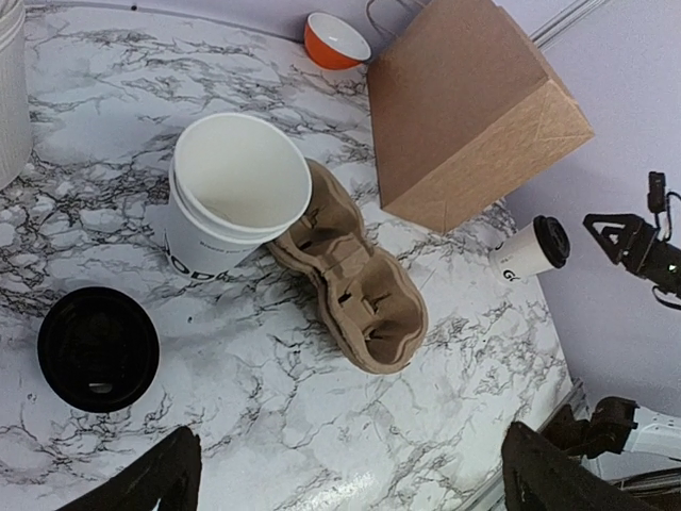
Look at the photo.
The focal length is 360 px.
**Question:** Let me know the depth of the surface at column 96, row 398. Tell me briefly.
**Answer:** The surface at column 96, row 398 sits about 19.2cm away.

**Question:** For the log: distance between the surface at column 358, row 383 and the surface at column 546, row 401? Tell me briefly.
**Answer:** That's roughly 40.4cm.

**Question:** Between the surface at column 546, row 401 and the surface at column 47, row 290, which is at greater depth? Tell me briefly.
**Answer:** That's the surface at column 546, row 401.

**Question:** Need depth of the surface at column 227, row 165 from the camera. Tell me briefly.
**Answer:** Approximately 23.3cm.

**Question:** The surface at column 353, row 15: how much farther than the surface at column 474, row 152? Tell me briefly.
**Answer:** It's 16.0cm farther away.

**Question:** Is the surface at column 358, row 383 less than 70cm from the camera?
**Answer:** Yes.

